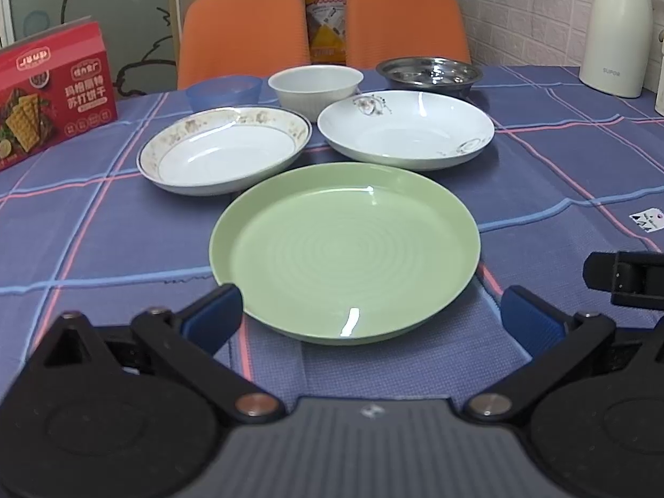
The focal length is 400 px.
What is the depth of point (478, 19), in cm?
124.6
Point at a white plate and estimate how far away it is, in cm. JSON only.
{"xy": [421, 131], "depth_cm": 42.9}
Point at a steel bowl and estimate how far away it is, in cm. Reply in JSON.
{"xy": [439, 71], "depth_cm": 54.1}
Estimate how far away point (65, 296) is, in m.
0.209
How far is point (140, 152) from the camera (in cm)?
33.2
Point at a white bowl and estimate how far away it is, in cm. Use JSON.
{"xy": [320, 92], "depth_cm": 41.7}
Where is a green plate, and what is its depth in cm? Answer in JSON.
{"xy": [344, 252], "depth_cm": 26.7}
